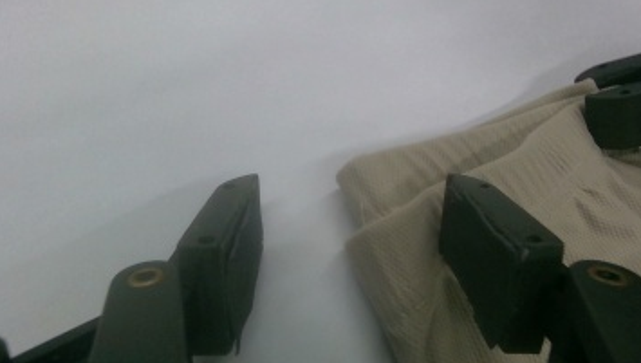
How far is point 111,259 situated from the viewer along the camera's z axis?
0.10 metres

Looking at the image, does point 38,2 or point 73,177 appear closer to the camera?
point 73,177

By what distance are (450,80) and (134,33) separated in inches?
4.82

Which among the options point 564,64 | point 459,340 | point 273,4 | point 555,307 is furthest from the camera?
point 564,64

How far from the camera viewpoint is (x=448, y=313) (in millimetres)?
93

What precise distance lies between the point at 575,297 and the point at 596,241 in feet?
0.23

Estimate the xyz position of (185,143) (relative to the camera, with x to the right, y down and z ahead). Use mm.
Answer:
(-41, -11, 118)

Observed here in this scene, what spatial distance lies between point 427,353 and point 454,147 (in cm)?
6.5

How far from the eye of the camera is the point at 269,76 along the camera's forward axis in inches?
5.51

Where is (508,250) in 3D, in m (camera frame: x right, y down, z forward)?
(0.035, 0.013, 0.072)

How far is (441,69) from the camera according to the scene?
0.541ft

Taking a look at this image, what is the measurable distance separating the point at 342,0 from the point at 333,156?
85 mm

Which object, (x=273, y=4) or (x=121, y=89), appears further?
(x=273, y=4)

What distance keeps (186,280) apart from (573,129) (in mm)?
142

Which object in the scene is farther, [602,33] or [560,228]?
[602,33]

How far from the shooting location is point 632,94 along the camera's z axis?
140mm

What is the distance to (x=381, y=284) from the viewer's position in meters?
0.09

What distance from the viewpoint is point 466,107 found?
156 mm

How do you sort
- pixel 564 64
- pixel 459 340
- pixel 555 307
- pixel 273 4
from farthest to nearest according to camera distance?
pixel 564 64 → pixel 273 4 → pixel 459 340 → pixel 555 307

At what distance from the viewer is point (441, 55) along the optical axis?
170 mm

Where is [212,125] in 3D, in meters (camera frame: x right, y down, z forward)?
(-0.034, -0.018, 0.124)

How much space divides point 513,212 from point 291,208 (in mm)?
59

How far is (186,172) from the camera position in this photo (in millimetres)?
113
